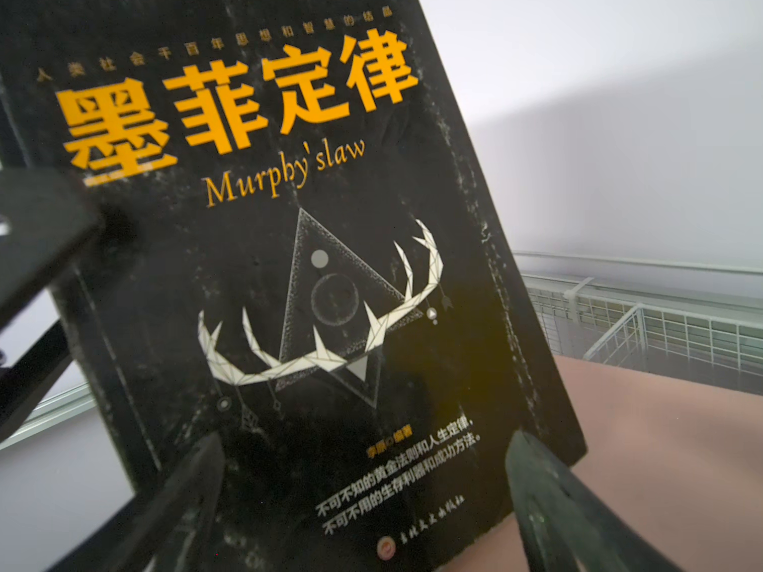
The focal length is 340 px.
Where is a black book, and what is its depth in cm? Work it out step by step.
Location: (293, 302)
Edges: (63, 320), (474, 154)
Span in pixels = sqrt((474 - 63)^2 + (320 - 154)^2) = 443 px
Real span: about 15.1 cm
Depth = focal length * real span / span in pixels = 340 * 15.1 / 443 = 11.6 cm
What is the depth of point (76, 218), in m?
0.082
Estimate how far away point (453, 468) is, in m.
0.130
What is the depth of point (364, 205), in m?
0.128
